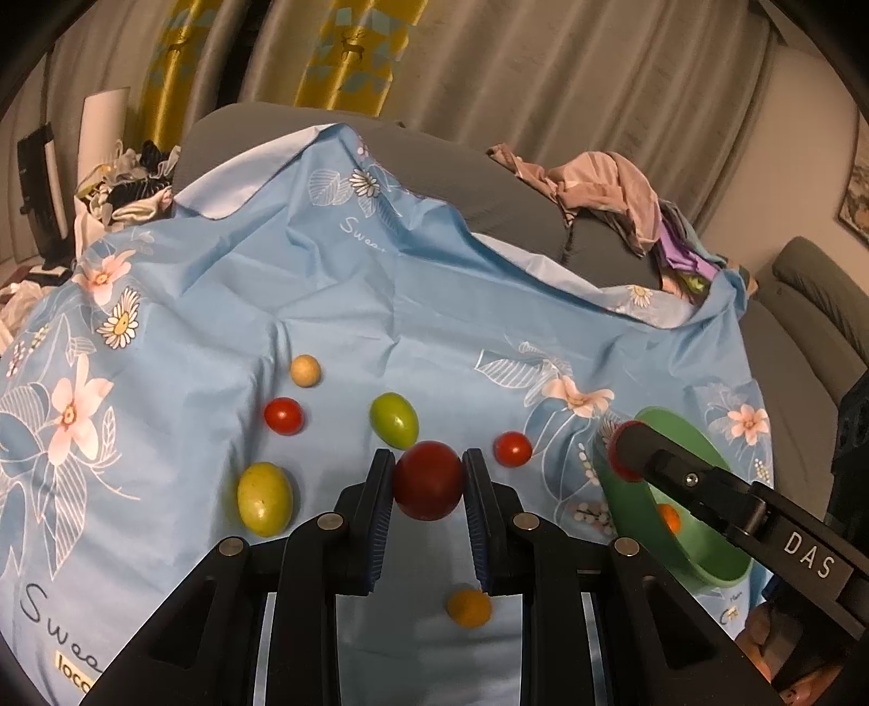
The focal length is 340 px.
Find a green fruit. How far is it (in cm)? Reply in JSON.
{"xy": [394, 419], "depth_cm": 24.1}
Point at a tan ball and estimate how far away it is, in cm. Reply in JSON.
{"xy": [305, 370], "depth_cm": 25.2}
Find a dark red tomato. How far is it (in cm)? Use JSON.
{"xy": [428, 483], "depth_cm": 10.6}
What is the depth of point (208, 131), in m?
0.38
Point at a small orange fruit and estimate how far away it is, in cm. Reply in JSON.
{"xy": [469, 607], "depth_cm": 16.0}
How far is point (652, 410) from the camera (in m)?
0.28
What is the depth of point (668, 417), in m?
0.29
